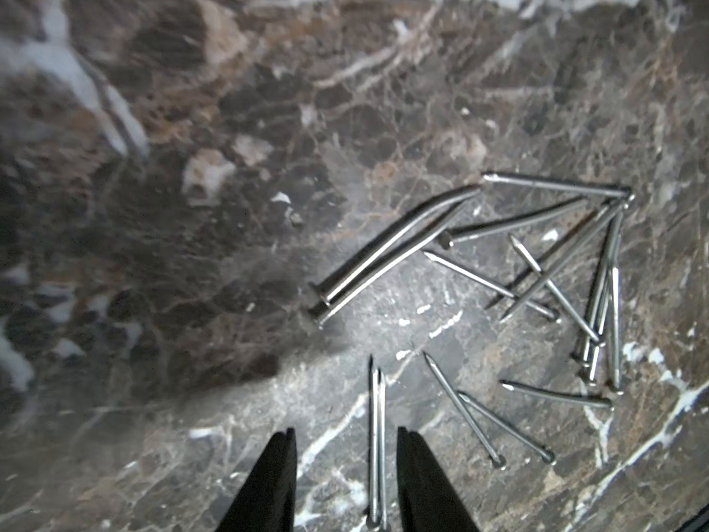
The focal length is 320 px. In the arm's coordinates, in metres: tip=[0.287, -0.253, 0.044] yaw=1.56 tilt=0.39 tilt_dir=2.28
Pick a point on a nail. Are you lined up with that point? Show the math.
Nail: pixel (496, 457)
Going straight down, the gripper lands at: (326, 389)
Offset right in the picture ≈ 0.084 m
Offset up in the picture ≈ -0.048 m
Picture right, in the arm's axes = (cos(yaw), sin(yaw)) = (cos(1.56), sin(1.56)) = (0.011, 1.000)
Picture up, in the arm's axes = (-sin(yaw), cos(yaw)) = (-1.000, 0.011)
Move = offset right × picture right + offset up × picture up = 0.084 × (0.011, 1.000) + (-0.048) × (-1.000, 0.011) = (0.049, 0.083) m
Goal = tip + move = (0.287, -0.253) + (0.049, 0.083) = (0.336, -0.170) m
Length of the move = √(0.049² + 0.083²) = 0.096 m
Lined up (within 0.02 m)? 0.096 ≥ 0.02, so no
